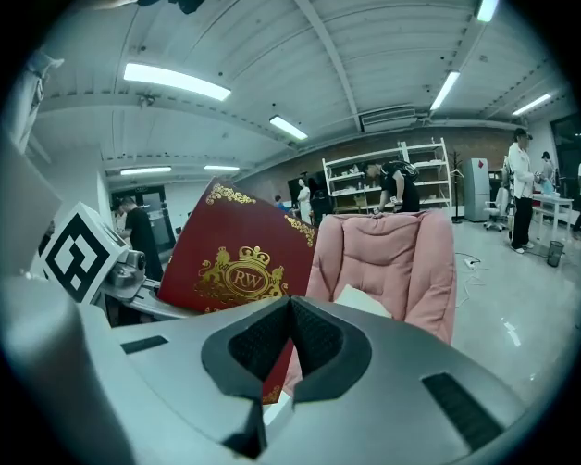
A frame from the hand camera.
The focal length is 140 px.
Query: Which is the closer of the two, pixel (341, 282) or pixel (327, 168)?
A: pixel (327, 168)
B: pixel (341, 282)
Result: B
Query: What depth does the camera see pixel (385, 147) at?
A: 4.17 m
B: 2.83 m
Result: B
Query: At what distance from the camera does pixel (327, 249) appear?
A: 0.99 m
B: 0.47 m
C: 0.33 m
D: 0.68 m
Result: D
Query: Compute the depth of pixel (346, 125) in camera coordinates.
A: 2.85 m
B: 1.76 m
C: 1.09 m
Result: A
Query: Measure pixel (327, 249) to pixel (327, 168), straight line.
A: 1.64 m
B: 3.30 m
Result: B
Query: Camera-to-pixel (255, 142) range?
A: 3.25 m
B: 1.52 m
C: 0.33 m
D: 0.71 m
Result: A
